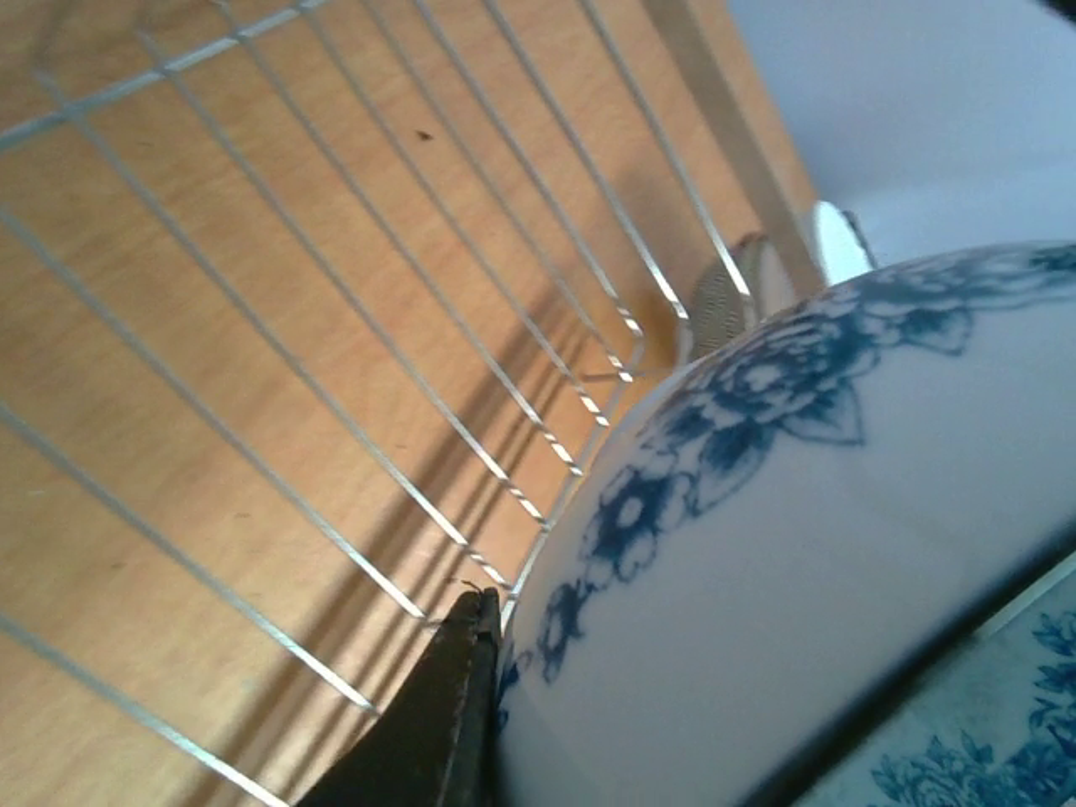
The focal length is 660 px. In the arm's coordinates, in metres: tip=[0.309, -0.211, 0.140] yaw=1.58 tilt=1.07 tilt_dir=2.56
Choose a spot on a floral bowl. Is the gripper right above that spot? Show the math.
Floral bowl: at (809, 508)
Going straight down, the gripper lands at: (200, 634)
Error right in the image ≈ -0.015 m (as if seen from straight overhead; perspective puts the point's pixel right of the landing spot)
Error up in the image ≈ 0.009 m
Image right, in the arm's axes = (cos(yaw), sin(yaw)) = (cos(1.58), sin(1.58)) = (-0.009, 1.000)
Image up, in the arm's axes = (-sin(yaw), cos(yaw)) = (-1.000, -0.009)
Move = error right × image right + error up × image up = -0.015 × (-0.009, 1.000) + 0.009 × (-1.000, -0.009) = (-0.009, -0.015) m
Target = tip + move = (0.309, -0.211) + (-0.009, -0.015) = (0.300, -0.226) m
Length of the move = √((-0.009)² + (-0.015)²) = 0.017 m
Lined up (within 0.02 m)? 0.017 < 0.02, so yes
